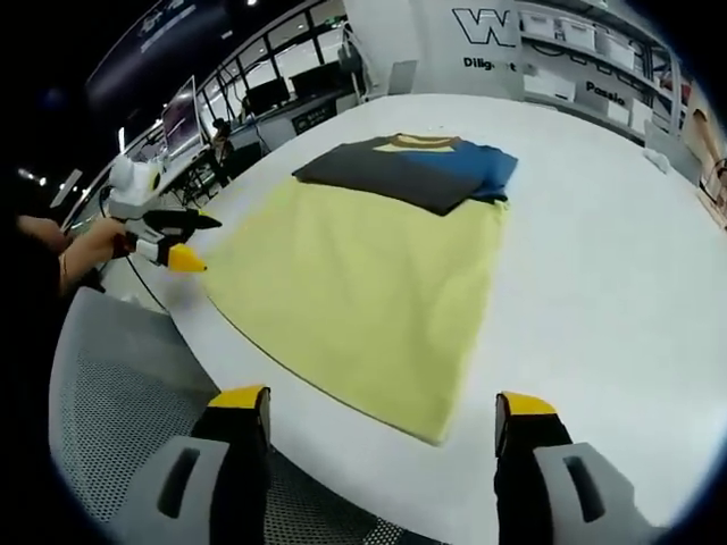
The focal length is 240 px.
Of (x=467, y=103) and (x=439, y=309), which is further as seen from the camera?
(x=467, y=103)

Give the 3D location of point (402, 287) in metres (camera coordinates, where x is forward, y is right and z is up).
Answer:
(0.187, 0.021, -0.002)

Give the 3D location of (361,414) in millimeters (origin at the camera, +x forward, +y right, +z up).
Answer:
(136, -9, -83)

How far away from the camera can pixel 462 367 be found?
0.459 ft

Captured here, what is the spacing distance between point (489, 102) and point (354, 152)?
637 millimetres

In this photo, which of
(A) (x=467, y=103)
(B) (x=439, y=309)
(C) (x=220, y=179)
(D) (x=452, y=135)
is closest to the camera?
(B) (x=439, y=309)

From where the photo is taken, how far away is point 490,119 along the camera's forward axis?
44.7 cm

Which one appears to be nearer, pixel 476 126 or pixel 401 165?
pixel 401 165

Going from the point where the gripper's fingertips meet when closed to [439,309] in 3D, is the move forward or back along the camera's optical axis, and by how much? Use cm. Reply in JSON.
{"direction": "forward", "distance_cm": 4.2}

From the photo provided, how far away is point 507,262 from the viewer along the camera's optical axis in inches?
7.18

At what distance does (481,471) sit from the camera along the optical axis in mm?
97

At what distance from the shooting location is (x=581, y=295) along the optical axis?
0.478 feet

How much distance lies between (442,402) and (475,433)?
29mm

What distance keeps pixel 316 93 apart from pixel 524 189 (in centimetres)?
277.5

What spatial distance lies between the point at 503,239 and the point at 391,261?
0.108 m

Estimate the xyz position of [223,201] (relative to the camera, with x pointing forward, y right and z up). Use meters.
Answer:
(0.438, -0.346, 0.188)

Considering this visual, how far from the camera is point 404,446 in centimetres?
11.8

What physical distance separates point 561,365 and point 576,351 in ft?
0.059

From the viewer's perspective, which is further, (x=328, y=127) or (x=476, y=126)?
(x=328, y=127)

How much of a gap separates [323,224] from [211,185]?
3.983 meters

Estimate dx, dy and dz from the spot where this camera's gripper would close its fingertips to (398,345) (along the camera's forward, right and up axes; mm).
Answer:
(32, 4, 14)

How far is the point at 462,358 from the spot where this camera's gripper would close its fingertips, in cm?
4.8

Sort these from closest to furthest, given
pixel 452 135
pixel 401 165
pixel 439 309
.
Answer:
pixel 439 309 → pixel 401 165 → pixel 452 135

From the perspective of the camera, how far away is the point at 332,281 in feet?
0.684

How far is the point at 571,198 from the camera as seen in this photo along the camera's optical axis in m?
0.219

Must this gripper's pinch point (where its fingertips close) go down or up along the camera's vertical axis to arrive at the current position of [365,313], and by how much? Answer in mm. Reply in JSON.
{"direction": "up", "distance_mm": 33}

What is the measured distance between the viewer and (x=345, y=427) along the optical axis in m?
0.133
